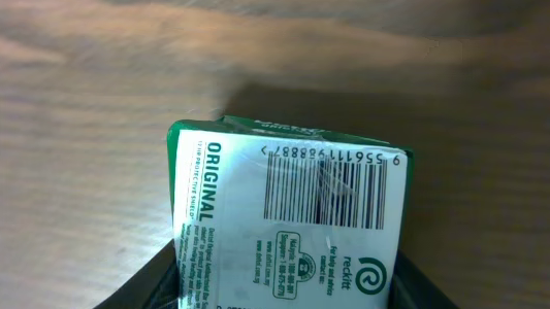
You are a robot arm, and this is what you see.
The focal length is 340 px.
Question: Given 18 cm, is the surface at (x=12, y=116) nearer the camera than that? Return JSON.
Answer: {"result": true}

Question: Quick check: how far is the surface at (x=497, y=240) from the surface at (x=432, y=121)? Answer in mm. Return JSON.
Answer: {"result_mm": 38}

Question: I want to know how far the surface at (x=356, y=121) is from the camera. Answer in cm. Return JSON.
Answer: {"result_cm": 9.8}

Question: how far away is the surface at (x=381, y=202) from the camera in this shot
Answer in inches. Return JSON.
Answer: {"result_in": 2.8}

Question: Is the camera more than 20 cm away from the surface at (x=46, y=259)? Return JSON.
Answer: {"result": false}

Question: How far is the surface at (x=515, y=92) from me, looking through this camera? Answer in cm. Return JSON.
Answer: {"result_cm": 8.9}

